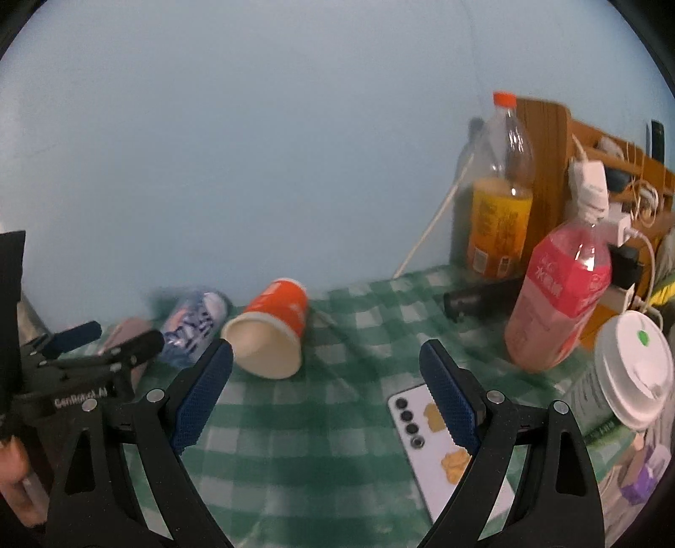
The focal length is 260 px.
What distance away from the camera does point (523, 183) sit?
244 millimetres

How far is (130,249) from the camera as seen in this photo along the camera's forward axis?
32.6 cm

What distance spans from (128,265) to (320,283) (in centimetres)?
32.6

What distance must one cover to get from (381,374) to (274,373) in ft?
0.387

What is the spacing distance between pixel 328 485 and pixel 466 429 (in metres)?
0.178

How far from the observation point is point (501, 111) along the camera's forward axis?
216 millimetres

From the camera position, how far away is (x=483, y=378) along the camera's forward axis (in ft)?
0.730

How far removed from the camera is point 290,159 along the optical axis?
11.39 inches

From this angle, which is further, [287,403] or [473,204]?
[473,204]

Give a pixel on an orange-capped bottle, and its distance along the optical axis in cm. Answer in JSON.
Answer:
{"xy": [499, 197], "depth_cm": 25.0}

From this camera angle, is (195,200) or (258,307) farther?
(195,200)

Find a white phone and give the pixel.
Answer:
(446, 442)

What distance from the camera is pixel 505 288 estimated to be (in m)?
0.284

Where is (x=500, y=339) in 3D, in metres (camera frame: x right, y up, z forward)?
(0.206, -0.079, 0.255)

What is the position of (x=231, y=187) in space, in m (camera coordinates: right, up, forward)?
(-0.121, 0.109, 0.300)

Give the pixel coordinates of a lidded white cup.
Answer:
(633, 371)

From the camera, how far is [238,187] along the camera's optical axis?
0.301 meters

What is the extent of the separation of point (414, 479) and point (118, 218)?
0.488 meters

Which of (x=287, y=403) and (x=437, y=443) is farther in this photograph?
(x=287, y=403)

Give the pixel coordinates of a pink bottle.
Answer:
[561, 295]

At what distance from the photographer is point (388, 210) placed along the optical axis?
0.338 m
